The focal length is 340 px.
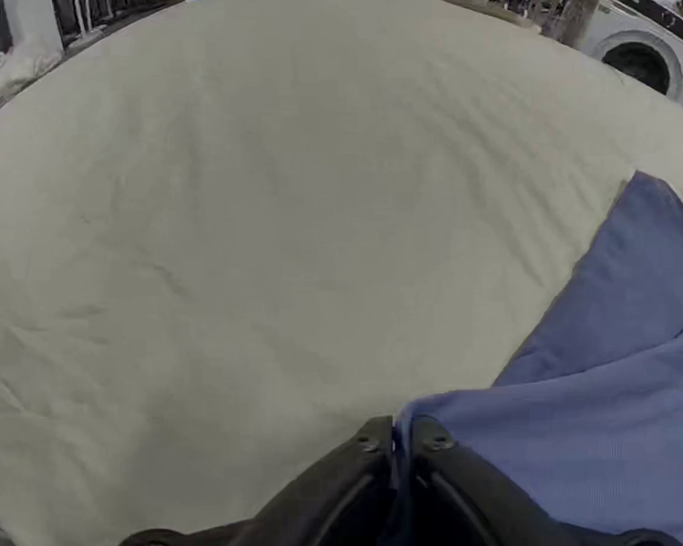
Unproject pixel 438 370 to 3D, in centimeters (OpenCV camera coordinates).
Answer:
(4.8, 5.0, 16.3)

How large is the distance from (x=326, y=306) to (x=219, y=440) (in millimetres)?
86

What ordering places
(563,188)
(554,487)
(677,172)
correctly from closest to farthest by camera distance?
(554,487) → (563,188) → (677,172)

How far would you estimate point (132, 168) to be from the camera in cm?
22.6

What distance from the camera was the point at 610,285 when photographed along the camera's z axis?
0.19m

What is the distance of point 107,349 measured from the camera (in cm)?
15.4

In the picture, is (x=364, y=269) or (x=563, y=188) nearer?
(x=364, y=269)

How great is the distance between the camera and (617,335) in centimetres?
17.1

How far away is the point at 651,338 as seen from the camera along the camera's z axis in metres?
0.17

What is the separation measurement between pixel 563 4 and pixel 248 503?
74.58 inches

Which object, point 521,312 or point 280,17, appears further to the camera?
point 280,17

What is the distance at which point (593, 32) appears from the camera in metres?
0.87

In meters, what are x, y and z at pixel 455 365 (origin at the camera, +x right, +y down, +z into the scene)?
(0.057, 0.048, 0.164)

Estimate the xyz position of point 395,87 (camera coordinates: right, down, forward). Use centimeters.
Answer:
(5.1, -19.5, 32.0)

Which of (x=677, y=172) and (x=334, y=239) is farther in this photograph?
(x=677, y=172)

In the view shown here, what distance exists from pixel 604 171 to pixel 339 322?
0.33 meters

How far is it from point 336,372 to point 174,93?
31.3cm

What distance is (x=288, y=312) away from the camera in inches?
6.88

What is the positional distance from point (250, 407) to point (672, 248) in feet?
1.20

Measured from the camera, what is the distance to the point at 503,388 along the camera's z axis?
5.77 inches

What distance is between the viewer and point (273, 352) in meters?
0.16

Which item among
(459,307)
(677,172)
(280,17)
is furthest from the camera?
(280,17)

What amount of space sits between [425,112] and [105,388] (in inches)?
12.91
